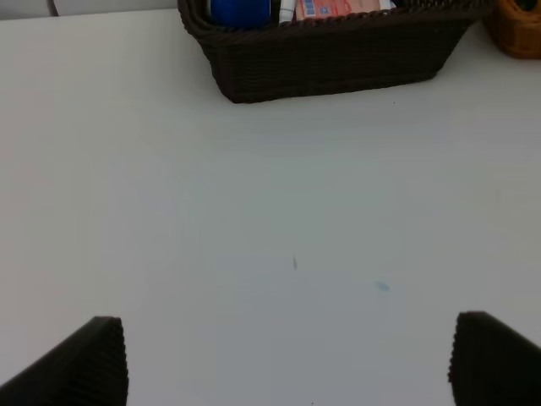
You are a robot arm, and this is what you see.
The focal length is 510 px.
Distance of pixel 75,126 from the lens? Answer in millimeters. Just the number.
494
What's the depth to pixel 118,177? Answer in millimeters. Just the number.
455
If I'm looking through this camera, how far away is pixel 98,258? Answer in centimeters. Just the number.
40.2
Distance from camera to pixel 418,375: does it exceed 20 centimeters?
Yes
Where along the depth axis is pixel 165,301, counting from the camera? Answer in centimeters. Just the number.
37.9
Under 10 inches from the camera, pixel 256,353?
No
